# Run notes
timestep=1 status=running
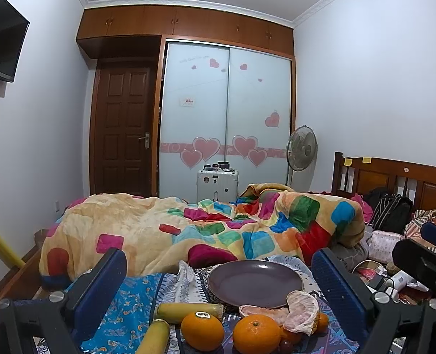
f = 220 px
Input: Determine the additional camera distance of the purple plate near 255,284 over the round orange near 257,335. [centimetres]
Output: About 19.8 centimeters.
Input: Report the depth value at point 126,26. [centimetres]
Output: 187.9 centimeters or so.
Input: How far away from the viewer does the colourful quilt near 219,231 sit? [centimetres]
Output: I'd say 84.2 centimeters.
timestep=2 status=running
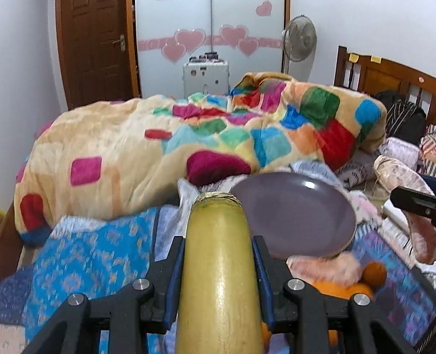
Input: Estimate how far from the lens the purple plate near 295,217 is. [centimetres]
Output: The purple plate near 295,217 sits about 30.9 centimeters away.
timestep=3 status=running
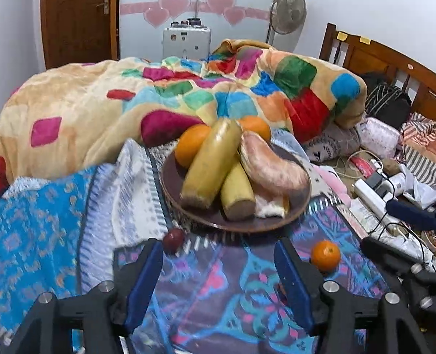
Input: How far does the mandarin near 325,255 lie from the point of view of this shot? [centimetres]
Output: It's roughly 19.5 centimeters from the lens.
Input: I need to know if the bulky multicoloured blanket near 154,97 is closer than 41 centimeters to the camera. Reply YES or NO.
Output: NO
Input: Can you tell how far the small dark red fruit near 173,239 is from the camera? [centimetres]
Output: It's roughly 21.2 centimeters from the lens.
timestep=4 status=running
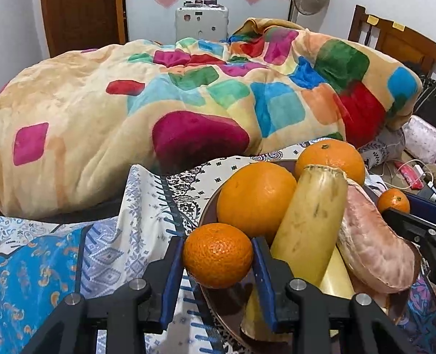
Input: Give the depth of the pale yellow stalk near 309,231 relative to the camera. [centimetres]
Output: 10.7 centimeters, roughly.
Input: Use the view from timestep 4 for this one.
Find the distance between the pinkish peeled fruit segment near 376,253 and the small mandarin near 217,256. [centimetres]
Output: Roughly 10.8 centimeters in a straight line.
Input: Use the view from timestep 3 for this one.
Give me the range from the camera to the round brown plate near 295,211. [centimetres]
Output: About 24.2 centimeters.
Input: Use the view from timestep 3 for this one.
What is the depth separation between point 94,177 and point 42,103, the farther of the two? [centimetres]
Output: The gap is 19.7 centimeters.
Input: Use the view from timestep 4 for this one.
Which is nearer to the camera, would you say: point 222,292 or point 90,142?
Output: Looks like point 222,292.
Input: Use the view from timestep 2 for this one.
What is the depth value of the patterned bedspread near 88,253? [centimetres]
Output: Roughly 25.0 centimeters.
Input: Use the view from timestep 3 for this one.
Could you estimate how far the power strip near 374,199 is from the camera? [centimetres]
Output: Approximately 52.6 centimeters.
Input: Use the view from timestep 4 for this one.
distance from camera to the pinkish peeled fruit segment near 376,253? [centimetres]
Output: Its depth is about 11.5 centimeters.
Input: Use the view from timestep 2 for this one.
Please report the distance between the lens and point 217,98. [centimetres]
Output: That's 108.3 centimeters.
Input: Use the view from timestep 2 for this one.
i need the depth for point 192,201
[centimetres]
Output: I'd say 34.0 centimeters.
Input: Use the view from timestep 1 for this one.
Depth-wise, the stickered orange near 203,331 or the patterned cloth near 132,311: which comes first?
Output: The nearer one is the stickered orange.
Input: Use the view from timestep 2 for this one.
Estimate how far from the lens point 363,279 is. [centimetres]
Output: Around 20.1 centimeters.
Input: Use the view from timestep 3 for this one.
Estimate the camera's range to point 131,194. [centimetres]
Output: Its depth is about 26.4 centimeters.
